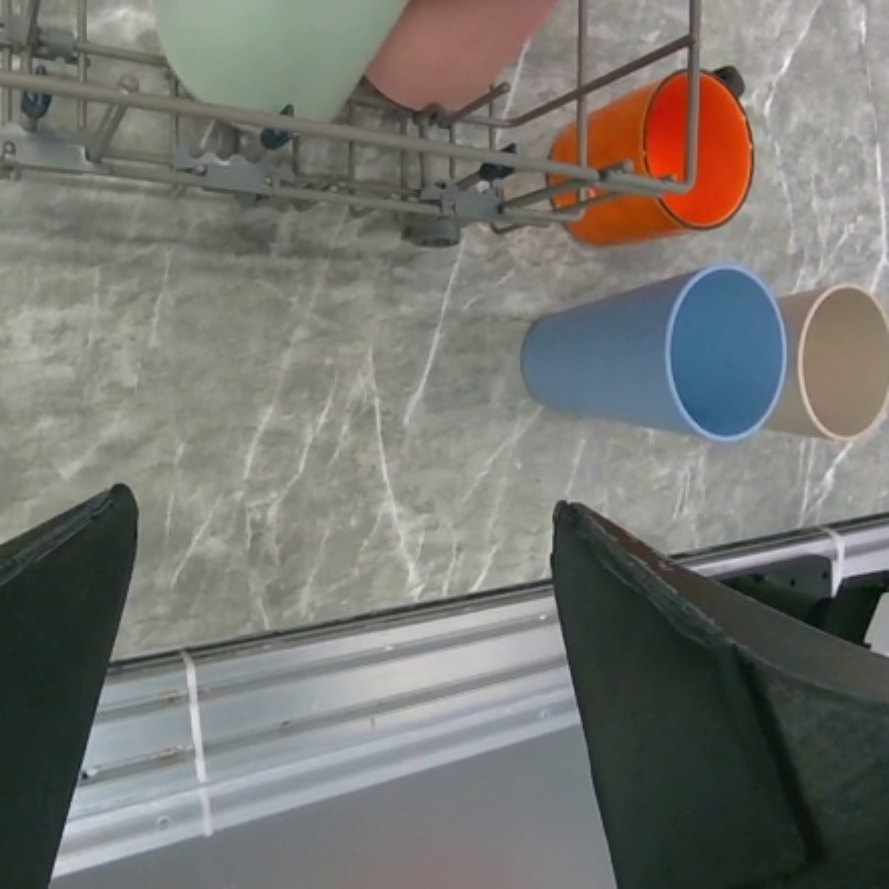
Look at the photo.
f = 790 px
Prompt: How far forward must the end effector still travel before its fingertips draw level with the blue cup near column 652, row 349?
A) 28.1 cm
B) 18.5 cm
C) 8.0 cm
D) 12.2 cm
Response: B

Prompt: Which side of the fingers is the beige cup near column 835, row 325 on, and how far over?
A) right: 27.8 cm
B) left: 27.8 cm
Response: A

Prompt: Tool tip moves 56 cm along its heading. Still short of the beige cup near column 835, row 325 afterwards?
A) No
B) Yes
Response: A

Prompt: Robot self-check: advance 20 cm in gripper direction; still short of the orange mug near column 640, row 132?
A) Yes
B) No
Response: A

Prompt: can u tell if the orange mug near column 640, row 132 is left or right of gripper
A) right
B) left
Response: A

